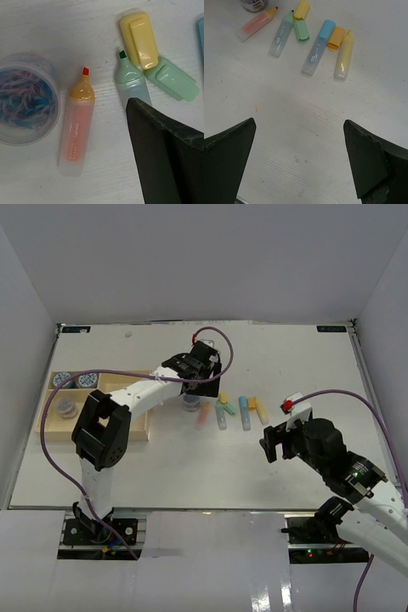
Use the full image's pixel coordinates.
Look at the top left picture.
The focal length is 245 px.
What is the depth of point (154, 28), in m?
0.21
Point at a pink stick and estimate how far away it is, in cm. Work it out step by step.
Pixel: (77, 122)
Edge pixels: (64, 119), (90, 123)
Size in the image = sqrt((90 - 64)^2 + (123 - 119)^2) = 26 px
Physical size ≈ 2.4 cm
Depth = focal length * physical size / size in the image = 245 * 2.4 / 26 = 22.6 cm
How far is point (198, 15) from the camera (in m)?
0.21
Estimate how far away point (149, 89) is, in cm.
22.1
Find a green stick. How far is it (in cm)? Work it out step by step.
Pixel: (130, 82)
Edge pixels: (116, 83), (143, 75)
Size in the image = sqrt((143 - 116)^2 + (83 - 75)^2) = 28 px
Physical size ≈ 2.3 cm
Depth = focal length * physical size / size in the image = 245 * 2.3 / 28 = 20.1 cm
